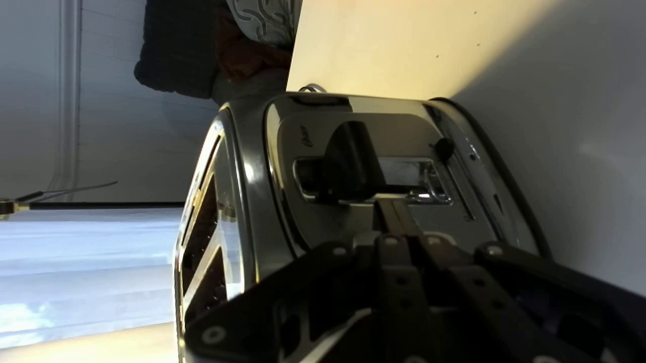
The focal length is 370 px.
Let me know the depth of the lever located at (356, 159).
Around 0.18 m

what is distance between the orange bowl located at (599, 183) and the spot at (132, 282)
This image doesn't seem to have an orange bowl in it.

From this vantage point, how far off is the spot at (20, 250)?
Around 1.00 m

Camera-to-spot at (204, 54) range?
Around 1.54 m

